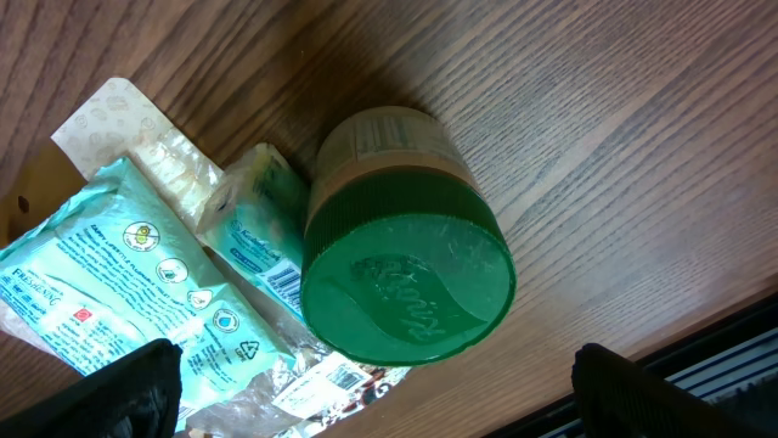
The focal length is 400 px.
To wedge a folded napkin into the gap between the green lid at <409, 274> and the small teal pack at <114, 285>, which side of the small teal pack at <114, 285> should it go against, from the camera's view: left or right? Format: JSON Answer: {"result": "right"}
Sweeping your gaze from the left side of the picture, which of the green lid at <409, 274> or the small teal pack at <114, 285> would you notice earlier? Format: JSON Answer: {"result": "the small teal pack"}
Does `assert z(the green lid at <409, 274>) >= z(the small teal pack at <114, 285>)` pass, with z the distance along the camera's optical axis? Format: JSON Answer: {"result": "no"}
